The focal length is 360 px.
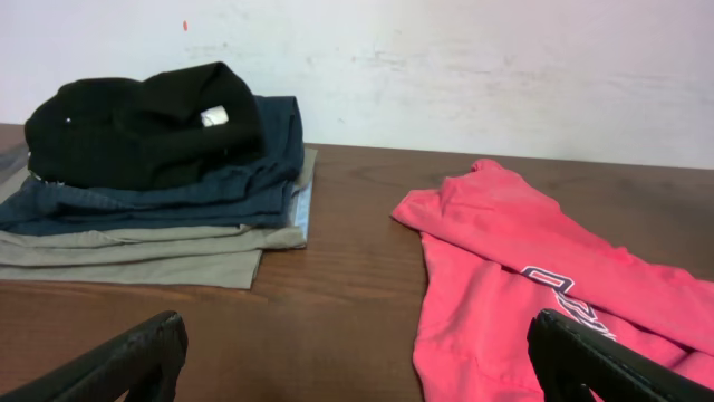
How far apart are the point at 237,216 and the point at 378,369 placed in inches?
7.45

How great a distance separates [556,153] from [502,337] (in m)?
0.46

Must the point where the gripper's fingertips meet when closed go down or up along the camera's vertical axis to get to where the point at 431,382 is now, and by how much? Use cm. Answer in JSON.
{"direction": "down", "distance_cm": 9.6}

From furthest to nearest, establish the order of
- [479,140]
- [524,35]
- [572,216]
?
[479,140] > [524,35] > [572,216]

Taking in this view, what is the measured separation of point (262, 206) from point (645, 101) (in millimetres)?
645

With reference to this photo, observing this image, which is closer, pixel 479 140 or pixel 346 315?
pixel 346 315

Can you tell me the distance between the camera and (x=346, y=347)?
0.28 metres

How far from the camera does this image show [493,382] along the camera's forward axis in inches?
10.38

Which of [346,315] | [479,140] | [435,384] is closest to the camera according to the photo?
[435,384]

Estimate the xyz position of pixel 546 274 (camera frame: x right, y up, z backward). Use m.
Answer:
(0.187, -0.073, -0.361)

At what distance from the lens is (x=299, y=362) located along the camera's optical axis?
26.6cm

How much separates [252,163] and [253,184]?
0.149 feet

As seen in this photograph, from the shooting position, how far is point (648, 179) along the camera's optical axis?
0.62 metres

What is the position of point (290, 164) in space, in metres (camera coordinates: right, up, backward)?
(-0.078, 0.041, -0.410)

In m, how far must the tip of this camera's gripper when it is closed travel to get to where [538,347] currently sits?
0.05

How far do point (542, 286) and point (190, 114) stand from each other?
0.42 meters

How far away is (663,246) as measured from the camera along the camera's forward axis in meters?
0.45

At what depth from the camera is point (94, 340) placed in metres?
0.26

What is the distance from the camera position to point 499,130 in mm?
614

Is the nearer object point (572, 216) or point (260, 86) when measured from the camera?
point (572, 216)

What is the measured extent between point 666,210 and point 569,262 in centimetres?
27.9

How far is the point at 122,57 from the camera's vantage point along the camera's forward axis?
0.52m

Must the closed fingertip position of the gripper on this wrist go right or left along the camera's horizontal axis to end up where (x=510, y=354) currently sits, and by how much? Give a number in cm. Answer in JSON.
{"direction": "right", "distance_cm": 11.9}

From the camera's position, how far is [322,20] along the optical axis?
1.677 feet

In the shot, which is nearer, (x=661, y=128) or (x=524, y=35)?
(x=524, y=35)

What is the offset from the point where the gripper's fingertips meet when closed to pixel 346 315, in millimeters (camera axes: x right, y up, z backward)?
(-10, -63, -211)

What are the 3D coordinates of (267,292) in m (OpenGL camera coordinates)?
(-0.082, -0.080, -0.321)
